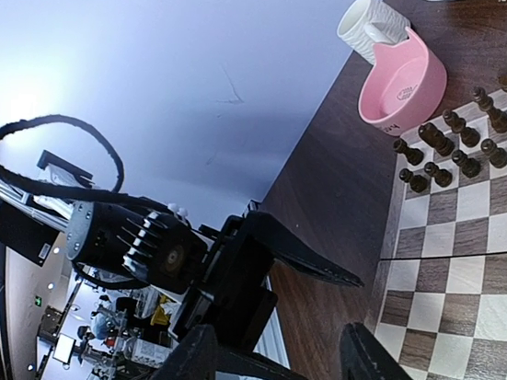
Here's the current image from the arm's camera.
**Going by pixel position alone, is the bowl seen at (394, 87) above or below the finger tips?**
The bowl seen at (394, 87) appears above the finger tips in the image.

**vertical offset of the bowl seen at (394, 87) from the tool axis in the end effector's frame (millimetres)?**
Move the gripper 34 mm up.

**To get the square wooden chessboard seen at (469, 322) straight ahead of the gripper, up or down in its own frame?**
You'd move down.

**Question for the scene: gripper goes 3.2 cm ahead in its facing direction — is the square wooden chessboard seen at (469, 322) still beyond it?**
Yep.

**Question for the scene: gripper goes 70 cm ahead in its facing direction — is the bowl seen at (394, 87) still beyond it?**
Nope.

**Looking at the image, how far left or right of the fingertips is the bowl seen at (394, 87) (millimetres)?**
166 mm to the right, roughly.

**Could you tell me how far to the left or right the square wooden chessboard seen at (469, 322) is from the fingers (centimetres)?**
13.0 cm to the right, approximately.

